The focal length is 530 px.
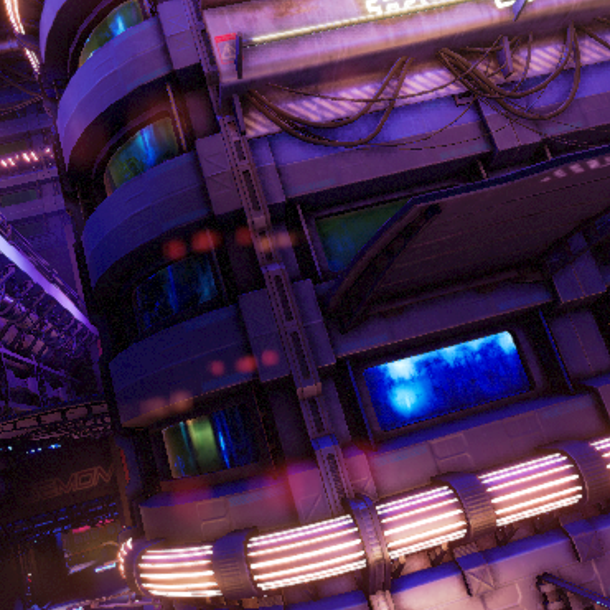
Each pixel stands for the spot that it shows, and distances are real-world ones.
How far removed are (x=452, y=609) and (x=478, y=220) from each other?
596cm

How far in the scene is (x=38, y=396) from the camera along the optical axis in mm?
22265

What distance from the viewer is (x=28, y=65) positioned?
42770mm

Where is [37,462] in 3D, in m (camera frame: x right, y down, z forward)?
(-16.72, 9.83, 30.64)

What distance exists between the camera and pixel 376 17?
8918 mm

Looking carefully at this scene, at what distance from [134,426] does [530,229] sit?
27.5 ft

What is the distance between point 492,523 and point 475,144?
6.70 meters

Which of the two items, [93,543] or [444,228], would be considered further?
[93,543]

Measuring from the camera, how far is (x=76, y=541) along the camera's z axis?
74.2 m

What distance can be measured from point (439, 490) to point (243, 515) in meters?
3.05

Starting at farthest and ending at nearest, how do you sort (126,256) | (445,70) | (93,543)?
1. (93,543)
2. (445,70)
3. (126,256)

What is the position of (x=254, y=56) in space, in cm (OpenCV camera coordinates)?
(-91, -421, 899)

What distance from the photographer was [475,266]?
30.2ft

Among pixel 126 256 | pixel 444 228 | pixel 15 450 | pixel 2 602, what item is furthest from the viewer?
pixel 2 602

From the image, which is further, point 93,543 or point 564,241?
point 93,543

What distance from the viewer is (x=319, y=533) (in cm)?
766

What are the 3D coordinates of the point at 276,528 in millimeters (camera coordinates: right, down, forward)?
(-499, 3537, 8308)

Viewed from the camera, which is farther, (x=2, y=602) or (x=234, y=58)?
(x=2, y=602)

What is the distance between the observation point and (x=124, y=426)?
11067mm

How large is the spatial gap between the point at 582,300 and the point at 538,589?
4875mm

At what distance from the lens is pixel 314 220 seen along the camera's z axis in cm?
1021

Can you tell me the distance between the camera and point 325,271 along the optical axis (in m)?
10.0

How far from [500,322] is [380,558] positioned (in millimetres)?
4813
